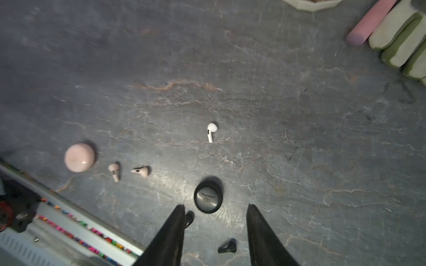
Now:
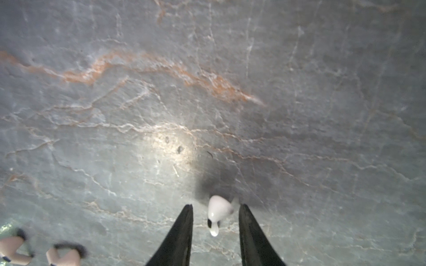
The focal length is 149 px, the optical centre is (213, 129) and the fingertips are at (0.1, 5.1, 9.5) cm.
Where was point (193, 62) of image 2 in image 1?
[201, 80]
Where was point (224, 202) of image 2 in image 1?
[214, 125]
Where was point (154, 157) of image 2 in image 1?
[187, 113]
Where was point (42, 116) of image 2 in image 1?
[146, 103]
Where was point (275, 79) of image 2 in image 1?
[225, 82]
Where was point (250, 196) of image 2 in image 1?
[223, 124]
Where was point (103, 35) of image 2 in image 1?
[173, 75]
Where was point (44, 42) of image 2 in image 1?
[153, 79]
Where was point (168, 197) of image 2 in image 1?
[191, 130]
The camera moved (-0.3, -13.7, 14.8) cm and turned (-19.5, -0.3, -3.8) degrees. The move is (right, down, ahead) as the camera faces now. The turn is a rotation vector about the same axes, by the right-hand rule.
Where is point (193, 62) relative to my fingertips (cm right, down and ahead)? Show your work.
In image 1: (201, 80)
Lens distortion: small, but non-square pixels can throw off triangulation
Depth by eye ≈ 8.2 cm
Right of the camera ≈ -1.1 cm
Down from the camera ≈ -3.4 cm
Offset = (right, down, depth) − fingertips = (-1.1, -3.4, 8.2) − (0.1, 5.1, 9.5) = (-1.2, -8.5, -1.3) cm
If I closed now, would that point be between the fingertips? no
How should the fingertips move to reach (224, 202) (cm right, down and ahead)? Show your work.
In image 1: (214, 125)
Lens distortion: small
With the camera's turn undone = (214, 125) rotated by (19.5, 0.3, 3.8) degrees = (217, 72)
Parallax in y = 72 − 202 = -130 px
Pixels from centre = 72 − 129 = -57 px
Depth = (focal length × move down − pixels from centre × move ahead) / parallax = (149 × (-13.7) − (-57) × 14.8) / (-130) = (-2041.3 − (-843.6)) / (-130) = -1197.7 / (-130) = 9.2 cm
Right of the camera ≈ 0.7 cm
Down from the camera ≈ 4.2 cm
Offset = (right, down, depth) − fingertips = (0.7, 4.2, 9.2) − (0.1, 5.1, 9.5) = (0.6, -0.9, -0.3) cm
If I closed now, would that point be between the fingertips? yes
